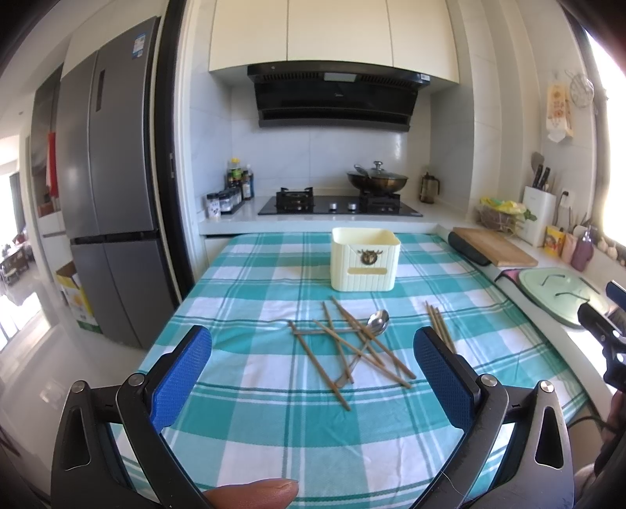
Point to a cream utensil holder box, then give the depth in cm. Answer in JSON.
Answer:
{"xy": [365, 259], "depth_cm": 54.2}

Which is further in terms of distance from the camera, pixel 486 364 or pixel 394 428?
pixel 486 364

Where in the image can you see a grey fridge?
(106, 196)

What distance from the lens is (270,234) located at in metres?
0.937

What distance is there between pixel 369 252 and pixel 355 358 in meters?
0.243

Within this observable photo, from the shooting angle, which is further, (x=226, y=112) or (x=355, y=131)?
(x=355, y=131)

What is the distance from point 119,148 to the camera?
2.365 ft

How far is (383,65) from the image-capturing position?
0.816 m

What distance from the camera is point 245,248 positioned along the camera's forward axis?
830 millimetres

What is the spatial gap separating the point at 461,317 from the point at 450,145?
3.470 ft

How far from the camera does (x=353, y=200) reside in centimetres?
128.8

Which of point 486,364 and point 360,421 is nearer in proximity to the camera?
point 360,421

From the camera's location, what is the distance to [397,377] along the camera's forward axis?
0.337m

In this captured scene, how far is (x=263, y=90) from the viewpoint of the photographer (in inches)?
39.85

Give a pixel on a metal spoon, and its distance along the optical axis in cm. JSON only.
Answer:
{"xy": [378, 324], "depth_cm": 43.4}

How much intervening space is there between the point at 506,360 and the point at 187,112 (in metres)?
1.211

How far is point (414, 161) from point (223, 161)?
1.158m

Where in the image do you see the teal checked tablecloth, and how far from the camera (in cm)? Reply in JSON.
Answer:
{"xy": [274, 423], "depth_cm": 27.4}

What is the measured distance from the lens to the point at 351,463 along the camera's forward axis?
215mm

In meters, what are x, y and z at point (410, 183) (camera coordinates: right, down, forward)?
(0.639, -0.486, 1.413)

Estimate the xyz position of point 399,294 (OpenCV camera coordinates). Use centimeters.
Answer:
(21.9, 8.6, 56.8)
